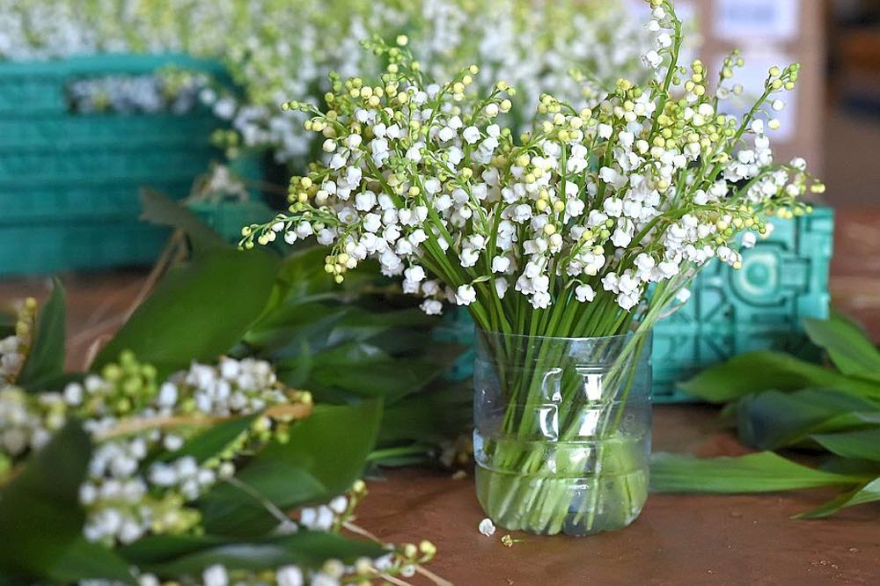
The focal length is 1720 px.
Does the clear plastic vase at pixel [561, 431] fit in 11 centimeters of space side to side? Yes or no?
Yes.

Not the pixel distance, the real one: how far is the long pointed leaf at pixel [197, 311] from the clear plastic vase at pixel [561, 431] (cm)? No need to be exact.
My estimate is 18 centimeters.

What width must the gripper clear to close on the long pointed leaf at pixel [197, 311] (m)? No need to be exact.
roughly 0.04 meters

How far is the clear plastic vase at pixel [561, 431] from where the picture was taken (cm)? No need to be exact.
Maybe 82 centimeters.

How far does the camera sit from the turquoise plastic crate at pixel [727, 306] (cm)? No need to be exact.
I'd say 106 centimeters.

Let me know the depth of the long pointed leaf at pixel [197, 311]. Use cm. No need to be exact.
I'd estimate 80 centimeters.

